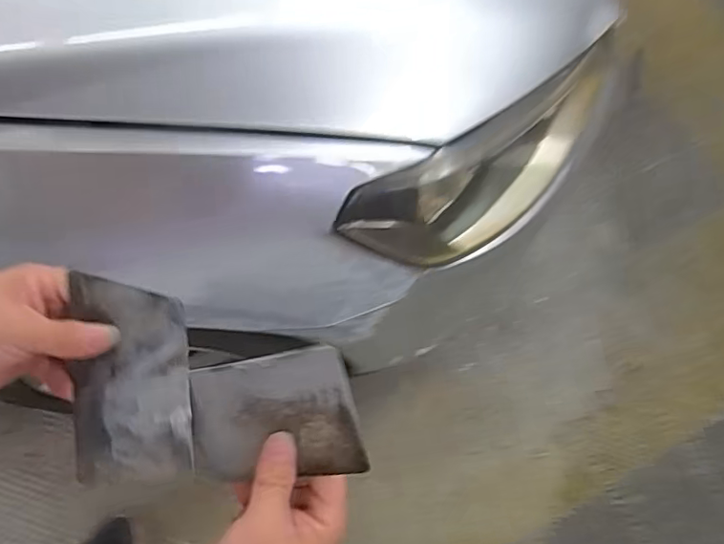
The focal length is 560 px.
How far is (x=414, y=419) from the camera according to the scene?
124.9 centimetres

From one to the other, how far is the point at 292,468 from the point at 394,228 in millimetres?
360

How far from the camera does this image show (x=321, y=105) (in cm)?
58.6

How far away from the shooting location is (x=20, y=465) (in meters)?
1.210

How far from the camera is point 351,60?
554 millimetres

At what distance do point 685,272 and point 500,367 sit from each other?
518 mm

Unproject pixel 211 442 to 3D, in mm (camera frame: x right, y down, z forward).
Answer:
(-93, 106, 348)

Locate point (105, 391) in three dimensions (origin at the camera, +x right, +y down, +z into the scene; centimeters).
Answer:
(-16.3, 7.6, 35.6)

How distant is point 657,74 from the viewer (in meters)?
1.530

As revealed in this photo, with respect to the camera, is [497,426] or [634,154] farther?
[634,154]

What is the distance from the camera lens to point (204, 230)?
0.565 meters

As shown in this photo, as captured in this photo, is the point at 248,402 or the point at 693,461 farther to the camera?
the point at 693,461

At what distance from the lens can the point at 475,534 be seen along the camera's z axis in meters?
1.140

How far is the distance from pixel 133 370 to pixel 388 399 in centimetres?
96.6

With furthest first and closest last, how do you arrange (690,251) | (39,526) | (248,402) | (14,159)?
(690,251) > (39,526) > (14,159) > (248,402)

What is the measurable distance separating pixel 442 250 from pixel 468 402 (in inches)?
25.78

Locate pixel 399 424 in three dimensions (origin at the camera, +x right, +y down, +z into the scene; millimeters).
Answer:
(84, 338, 1243)

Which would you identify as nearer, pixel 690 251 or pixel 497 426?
pixel 497 426

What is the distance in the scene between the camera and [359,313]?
2.358 feet

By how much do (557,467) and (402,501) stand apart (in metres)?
0.340

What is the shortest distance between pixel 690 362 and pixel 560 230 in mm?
419

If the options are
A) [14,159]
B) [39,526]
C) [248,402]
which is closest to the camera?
[248,402]

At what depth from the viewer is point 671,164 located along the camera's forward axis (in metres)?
1.463
